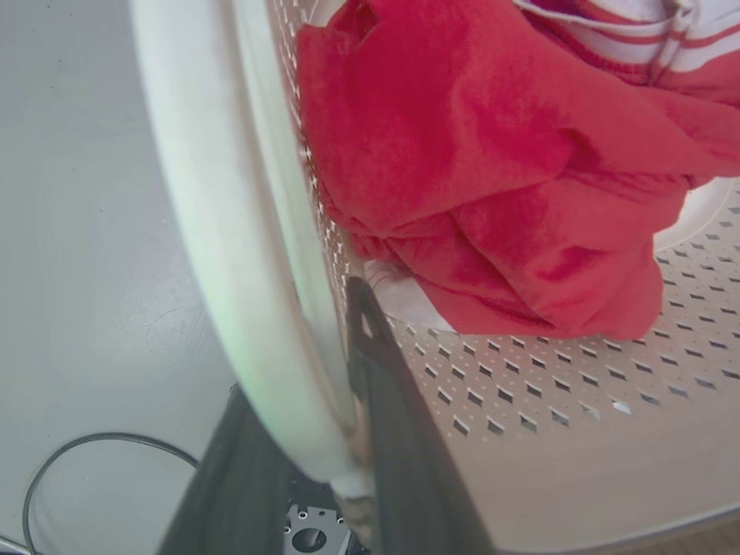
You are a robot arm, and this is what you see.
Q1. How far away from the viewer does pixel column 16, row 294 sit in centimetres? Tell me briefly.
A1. Around 34.7 cm.

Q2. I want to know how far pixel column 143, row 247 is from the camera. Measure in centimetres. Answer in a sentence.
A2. The camera is 34.8 cm from pixel column 143, row 247.

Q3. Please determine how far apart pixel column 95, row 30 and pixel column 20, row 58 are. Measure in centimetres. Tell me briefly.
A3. approx 7.8 cm

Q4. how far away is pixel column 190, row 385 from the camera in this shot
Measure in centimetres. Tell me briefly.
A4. 38.9 cm from the camera.

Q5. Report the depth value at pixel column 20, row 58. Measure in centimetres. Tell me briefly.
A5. Roughly 30.1 cm from the viewpoint.

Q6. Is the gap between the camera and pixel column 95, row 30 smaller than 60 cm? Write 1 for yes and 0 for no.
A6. 1

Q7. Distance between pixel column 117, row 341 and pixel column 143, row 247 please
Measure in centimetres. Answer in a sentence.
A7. That's roughly 10.5 cm.

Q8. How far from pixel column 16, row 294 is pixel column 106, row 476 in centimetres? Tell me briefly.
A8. ~22.8 cm

